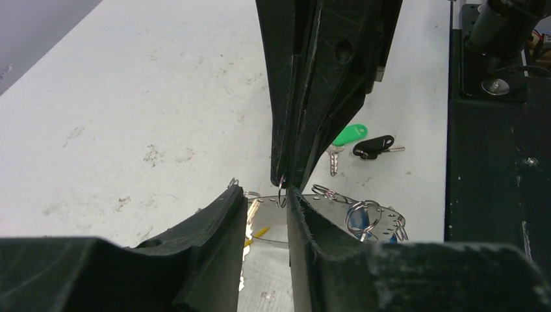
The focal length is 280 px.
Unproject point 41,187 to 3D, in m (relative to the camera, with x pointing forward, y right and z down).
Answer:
(0.368, -0.307, 0.037)

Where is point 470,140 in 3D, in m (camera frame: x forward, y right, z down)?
(0.316, 0.223, -0.021)

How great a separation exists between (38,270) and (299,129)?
0.126 meters

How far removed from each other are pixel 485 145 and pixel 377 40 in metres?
0.248

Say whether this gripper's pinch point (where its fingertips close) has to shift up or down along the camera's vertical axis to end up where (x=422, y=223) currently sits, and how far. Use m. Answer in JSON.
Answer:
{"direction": "down", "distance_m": 0.046}

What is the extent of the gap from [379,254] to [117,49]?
0.612 meters

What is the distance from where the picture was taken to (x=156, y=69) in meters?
0.466

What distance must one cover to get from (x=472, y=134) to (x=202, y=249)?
0.355 m

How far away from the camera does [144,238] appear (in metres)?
0.309

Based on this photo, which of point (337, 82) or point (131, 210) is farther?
point (131, 210)

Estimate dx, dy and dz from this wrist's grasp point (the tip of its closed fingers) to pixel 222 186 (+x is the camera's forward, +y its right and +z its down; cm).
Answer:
(18.2, -5.5, 1.5)

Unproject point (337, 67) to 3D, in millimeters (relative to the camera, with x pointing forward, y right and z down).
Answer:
(128, 29, -42)

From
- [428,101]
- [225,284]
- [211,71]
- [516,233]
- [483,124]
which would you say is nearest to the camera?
[225,284]

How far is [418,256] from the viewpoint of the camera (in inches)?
1.26

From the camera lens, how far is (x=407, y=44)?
1.365ft

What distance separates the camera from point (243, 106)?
1.293ft

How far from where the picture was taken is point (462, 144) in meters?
0.315

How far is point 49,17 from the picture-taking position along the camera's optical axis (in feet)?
1.908

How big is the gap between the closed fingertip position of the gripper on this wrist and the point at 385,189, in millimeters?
197

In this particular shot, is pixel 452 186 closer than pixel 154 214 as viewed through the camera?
Yes

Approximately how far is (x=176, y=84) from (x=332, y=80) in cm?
36.7

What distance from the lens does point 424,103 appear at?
35.5cm

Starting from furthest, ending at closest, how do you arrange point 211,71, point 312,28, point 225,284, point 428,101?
point 211,71, point 428,101, point 312,28, point 225,284

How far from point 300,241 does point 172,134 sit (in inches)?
13.51

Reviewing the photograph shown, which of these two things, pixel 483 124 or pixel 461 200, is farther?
pixel 483 124

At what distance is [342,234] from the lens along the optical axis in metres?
0.083

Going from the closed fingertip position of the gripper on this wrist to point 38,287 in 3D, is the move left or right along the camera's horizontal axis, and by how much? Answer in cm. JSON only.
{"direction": "left", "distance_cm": 2.1}
